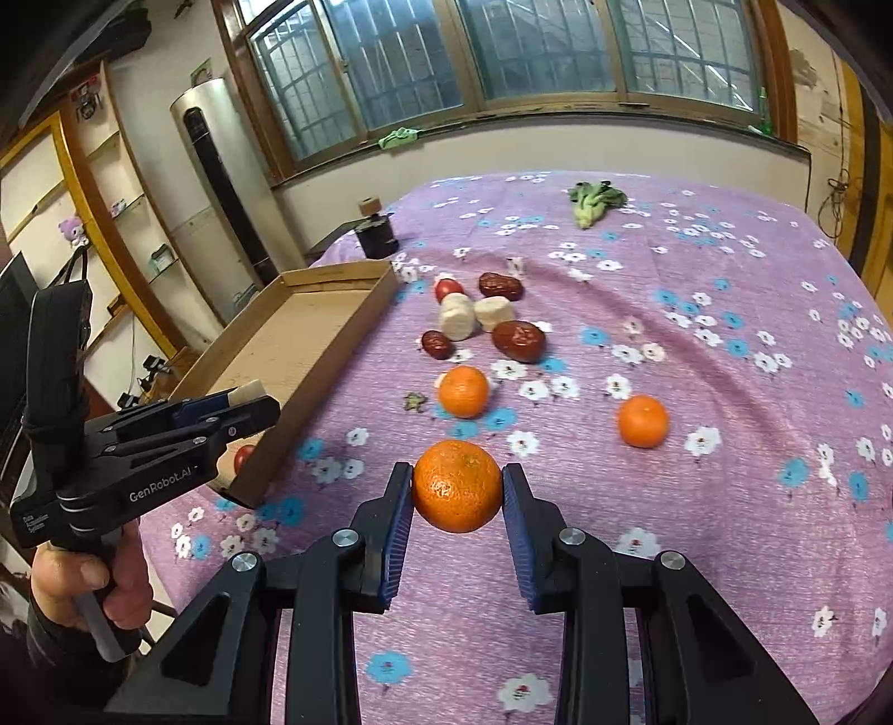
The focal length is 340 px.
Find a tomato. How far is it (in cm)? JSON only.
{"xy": [450, 289], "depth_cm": 32.7}
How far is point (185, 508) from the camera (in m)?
0.236
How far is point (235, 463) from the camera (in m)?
0.231
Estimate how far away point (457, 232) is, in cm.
48.7
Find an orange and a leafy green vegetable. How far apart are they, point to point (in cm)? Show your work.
Orange: pixel (458, 486), depth ≈ 10.7 cm
Leafy green vegetable: pixel (595, 199), depth ≈ 41.8 cm
Difference in the image plane ≈ 36.2 cm
Depth difference = 41.8 − 10.7 = 31.1 cm
Straight-line distance = √(difference in the image plane² + depth difference²) = √(36.2² + 31.1²) = 47.7 cm
